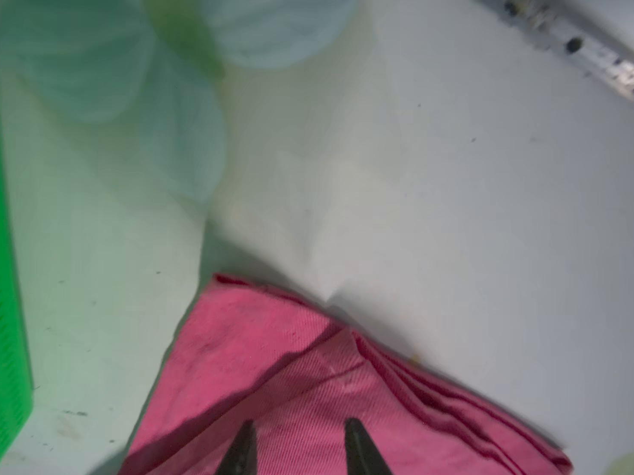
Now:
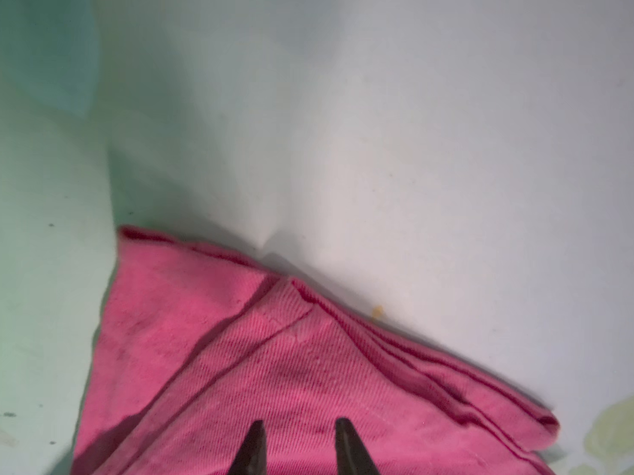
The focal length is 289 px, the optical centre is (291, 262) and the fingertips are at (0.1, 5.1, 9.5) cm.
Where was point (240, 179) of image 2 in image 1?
[314, 250]
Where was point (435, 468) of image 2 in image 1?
out of view
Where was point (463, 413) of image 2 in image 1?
[485, 449]
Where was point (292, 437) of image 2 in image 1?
[334, 465]
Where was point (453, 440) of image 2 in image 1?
[475, 471]
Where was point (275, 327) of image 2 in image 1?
[331, 370]
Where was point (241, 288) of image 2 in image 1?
[302, 327]
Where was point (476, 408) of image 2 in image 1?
[496, 444]
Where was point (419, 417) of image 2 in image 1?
[448, 450]
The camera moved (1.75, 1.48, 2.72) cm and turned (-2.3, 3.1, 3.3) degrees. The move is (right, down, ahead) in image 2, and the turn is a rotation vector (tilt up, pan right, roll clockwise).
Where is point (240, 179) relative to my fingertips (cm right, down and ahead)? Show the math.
In image 1: (314, 250)
Lens distortion: small, but non-square pixels can throw off triangulation
Depth by eye ≈ 9.5 cm
Right of the camera ≈ -1.7 cm
Down from the camera ≈ -2.5 cm
From the fingertips = (right, down, depth) - fingertips = (-1.7, -2.5, 9.5) - (0.1, 5.1, 9.5) = (-1.8, -7.6, 0.0) cm
Is that point where the fingertips would close? no
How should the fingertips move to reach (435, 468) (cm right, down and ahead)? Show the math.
In image 1: out of view, so can't triangulate
Depth by eye ≈ 15.9 cm
Right of the camera ≈ 7.9 cm
Down from the camera ≈ 10.6 cm
From the fingertips = (right, down, depth) - fingertips = (7.9, 10.6, 15.9) - (0.1, 5.1, 9.5) = (7.8, 5.5, 6.4) cm
Is that point where the fingertips would close? no
